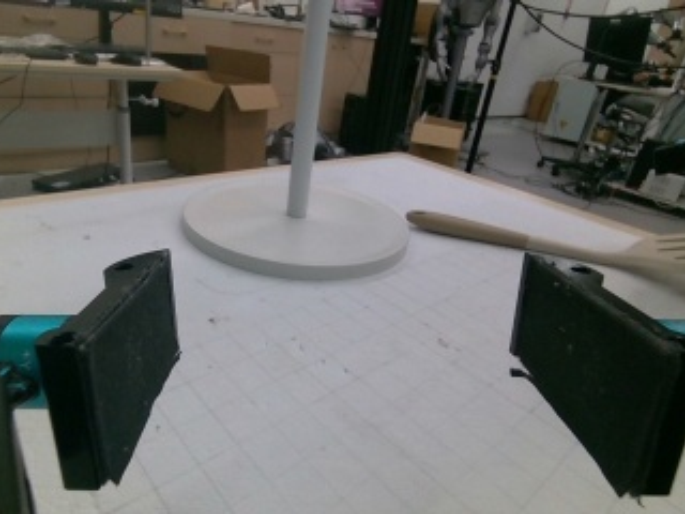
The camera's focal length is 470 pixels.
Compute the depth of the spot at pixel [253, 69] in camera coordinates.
about 2.31 metres
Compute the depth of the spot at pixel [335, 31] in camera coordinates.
about 3.11 metres
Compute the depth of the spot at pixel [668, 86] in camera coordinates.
about 3.45 metres
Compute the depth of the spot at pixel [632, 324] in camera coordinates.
about 0.07 metres
